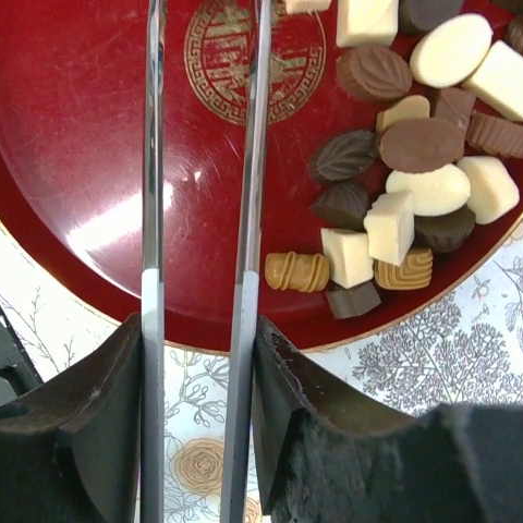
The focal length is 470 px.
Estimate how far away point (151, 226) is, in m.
0.13
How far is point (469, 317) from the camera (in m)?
0.26
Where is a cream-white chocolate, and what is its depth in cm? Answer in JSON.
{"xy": [449, 53], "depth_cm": 21.6}
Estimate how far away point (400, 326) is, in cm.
26.5
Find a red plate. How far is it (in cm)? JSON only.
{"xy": [41, 60], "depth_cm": 23.7}
